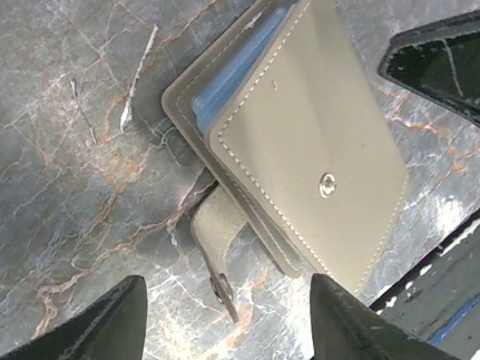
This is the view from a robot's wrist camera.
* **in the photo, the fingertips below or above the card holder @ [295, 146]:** below
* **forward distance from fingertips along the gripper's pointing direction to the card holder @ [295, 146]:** 4.1 cm
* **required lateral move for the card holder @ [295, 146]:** right
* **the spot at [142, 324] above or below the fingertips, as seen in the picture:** below
